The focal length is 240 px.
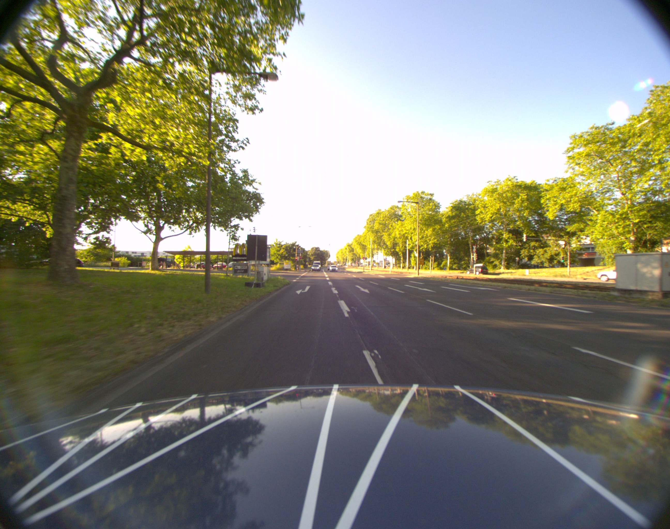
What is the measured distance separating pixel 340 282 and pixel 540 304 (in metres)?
15.2

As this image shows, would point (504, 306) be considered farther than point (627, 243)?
No

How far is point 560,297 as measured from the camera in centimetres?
1168

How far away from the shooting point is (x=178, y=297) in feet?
29.1

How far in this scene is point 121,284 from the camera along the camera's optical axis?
33.1ft

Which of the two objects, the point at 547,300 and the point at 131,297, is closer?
the point at 131,297

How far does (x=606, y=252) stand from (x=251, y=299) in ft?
171

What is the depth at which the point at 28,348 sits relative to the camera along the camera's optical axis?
12.8 feet

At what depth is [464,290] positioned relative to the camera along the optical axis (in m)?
15.9

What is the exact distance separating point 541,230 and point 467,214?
1677 cm

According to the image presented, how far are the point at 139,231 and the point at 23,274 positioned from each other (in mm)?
9906

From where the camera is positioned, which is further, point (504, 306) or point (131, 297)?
point (504, 306)

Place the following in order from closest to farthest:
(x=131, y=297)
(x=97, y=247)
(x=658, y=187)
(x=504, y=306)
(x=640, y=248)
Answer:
(x=131, y=297) < (x=504, y=306) < (x=97, y=247) < (x=658, y=187) < (x=640, y=248)

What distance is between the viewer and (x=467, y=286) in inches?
741

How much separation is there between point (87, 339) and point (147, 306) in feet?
8.40

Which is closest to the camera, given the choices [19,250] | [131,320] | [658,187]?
[131,320]

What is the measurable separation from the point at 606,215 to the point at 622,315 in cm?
3389

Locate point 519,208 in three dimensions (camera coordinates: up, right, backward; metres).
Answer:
(10.87, 33.74, -43.24)

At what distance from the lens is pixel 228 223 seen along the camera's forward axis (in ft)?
65.9

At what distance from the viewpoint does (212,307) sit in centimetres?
821

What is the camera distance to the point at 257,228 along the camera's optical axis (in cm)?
3127

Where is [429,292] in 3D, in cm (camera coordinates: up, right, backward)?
(-159, 587, -1475)

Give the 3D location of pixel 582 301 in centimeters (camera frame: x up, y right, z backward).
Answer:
(-155, 1112, -1062)
